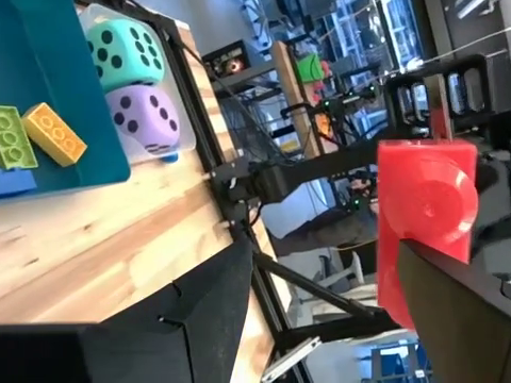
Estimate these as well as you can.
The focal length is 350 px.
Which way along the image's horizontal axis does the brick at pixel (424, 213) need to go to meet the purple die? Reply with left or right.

Left

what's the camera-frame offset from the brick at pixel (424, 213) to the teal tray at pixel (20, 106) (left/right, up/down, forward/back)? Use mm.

344 mm to the left, then 102 mm up, then 273 mm forward

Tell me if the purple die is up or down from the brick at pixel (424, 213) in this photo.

Up

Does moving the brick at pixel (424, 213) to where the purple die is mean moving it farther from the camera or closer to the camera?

Farther

